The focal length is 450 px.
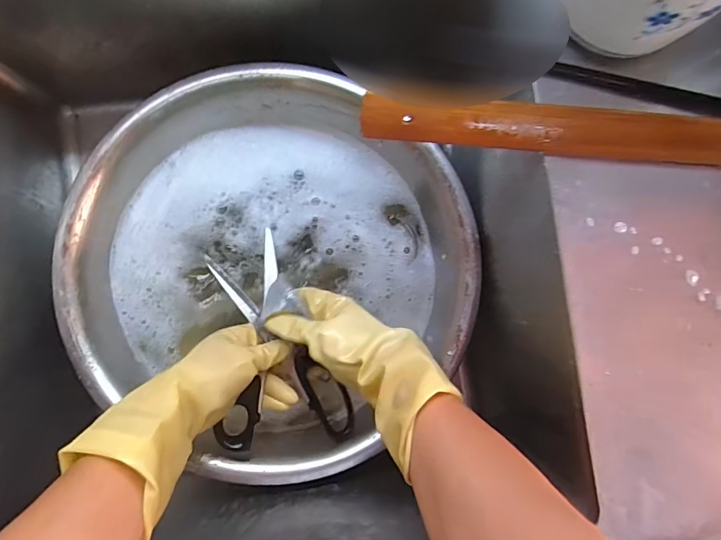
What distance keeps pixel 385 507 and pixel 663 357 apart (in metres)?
0.274

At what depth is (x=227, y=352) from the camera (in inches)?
16.65

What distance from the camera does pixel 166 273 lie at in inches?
20.68

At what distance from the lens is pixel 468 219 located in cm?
48.6

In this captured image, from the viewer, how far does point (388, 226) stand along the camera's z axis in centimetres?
56.1

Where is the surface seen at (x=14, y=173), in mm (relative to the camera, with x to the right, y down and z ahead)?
(-393, -110, 507)

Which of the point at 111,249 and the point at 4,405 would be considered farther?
the point at 111,249

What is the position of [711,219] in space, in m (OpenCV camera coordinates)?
(0.278, -0.040, 0.353)

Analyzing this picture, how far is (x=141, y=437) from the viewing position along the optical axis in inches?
12.80

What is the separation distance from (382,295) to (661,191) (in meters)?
0.303

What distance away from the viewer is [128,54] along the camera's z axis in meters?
0.498

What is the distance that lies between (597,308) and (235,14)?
0.437 metres

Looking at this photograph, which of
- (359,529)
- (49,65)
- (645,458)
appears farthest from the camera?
(49,65)

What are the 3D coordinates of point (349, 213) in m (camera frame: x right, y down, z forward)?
(-0.014, -0.071, 0.554)

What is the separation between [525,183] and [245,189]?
1.060ft

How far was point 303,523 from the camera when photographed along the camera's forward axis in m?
0.414

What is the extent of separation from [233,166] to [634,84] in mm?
414

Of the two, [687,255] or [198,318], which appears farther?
[198,318]

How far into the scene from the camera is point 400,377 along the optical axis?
1.249ft

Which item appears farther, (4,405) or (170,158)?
(170,158)

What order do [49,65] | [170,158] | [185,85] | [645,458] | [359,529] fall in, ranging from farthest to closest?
[49,65]
[170,158]
[185,85]
[359,529]
[645,458]

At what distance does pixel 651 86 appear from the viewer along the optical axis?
0.350 m

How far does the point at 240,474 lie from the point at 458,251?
13.17 inches
